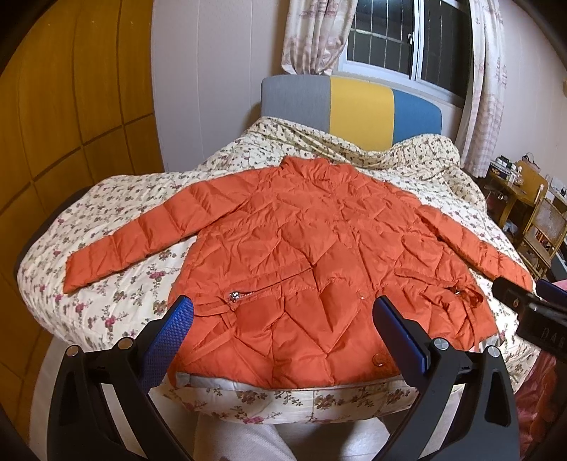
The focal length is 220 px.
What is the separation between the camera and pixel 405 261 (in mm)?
351

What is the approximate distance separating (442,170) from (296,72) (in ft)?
3.445

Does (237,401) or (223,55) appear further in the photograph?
(223,55)

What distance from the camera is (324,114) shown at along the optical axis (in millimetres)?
1036

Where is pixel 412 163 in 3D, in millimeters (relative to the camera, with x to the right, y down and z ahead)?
(754, -398, 1082)

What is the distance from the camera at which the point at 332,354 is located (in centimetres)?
21.3

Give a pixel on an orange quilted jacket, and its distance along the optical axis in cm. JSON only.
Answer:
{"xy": [318, 249], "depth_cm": 33.3}

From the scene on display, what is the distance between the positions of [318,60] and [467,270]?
126.2cm

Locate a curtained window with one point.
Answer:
(408,36)

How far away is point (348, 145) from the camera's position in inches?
40.38

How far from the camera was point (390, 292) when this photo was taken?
0.285 m

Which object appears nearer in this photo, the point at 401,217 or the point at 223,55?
the point at 401,217

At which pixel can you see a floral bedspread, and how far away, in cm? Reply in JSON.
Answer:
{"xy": [116, 295], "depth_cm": 27.8}

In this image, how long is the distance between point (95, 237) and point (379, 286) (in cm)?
59.0

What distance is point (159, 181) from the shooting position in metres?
0.565

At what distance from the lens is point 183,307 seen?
95mm

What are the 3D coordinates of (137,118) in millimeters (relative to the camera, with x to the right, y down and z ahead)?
(-1058, -826, 1178)

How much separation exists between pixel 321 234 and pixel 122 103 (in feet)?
5.052

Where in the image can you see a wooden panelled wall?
(53, 124)

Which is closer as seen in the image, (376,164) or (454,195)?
(454,195)

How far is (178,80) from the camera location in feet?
3.893
